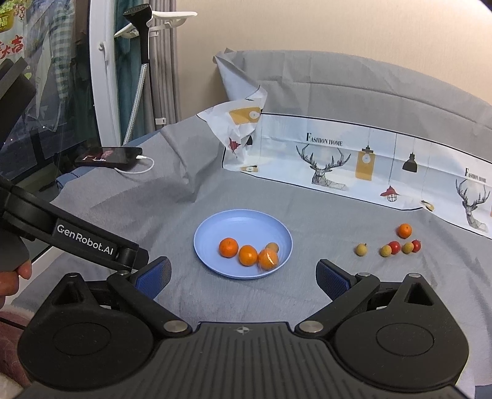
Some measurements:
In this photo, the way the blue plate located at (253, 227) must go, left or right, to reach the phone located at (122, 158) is left.
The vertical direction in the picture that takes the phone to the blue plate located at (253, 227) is down.
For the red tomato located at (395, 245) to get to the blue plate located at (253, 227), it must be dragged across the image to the left.
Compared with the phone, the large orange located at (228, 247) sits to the right in the photo.
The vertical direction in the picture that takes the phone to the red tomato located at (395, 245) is down.
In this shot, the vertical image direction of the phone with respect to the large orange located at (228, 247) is up.
